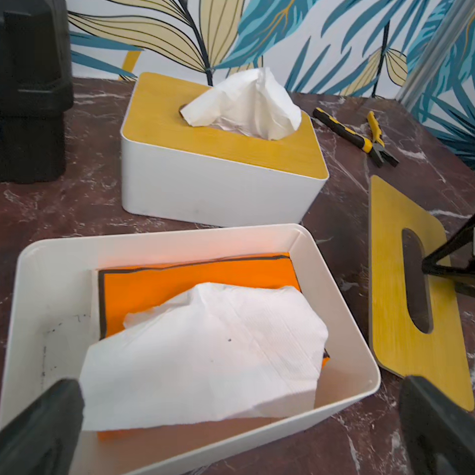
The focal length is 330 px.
Of the tissue box at (x=209, y=175) and the white tissue paper at (x=218, y=355), the one farther from the camera is the tissue box.
Measured end to end, the white tissue paper at (x=218, y=355) is approximately 14.4 centimetres.
